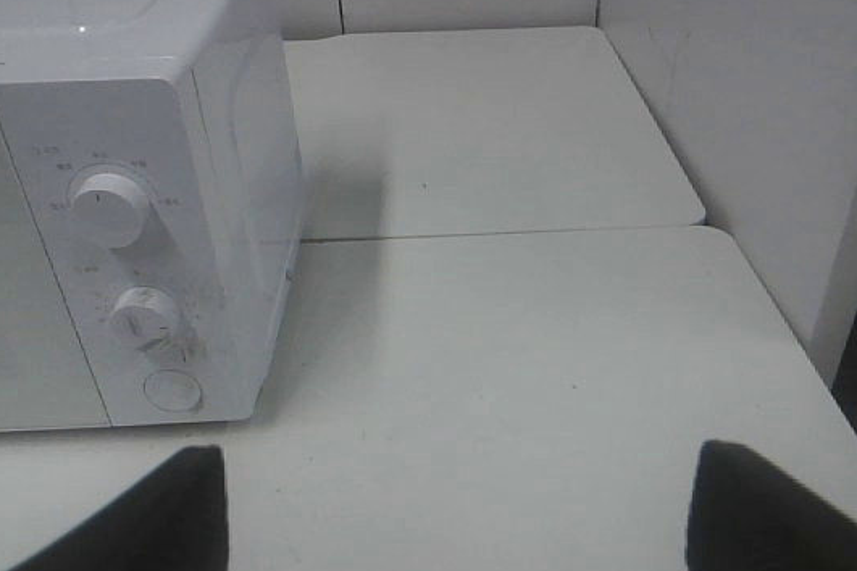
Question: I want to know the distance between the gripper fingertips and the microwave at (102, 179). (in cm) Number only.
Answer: 36.9

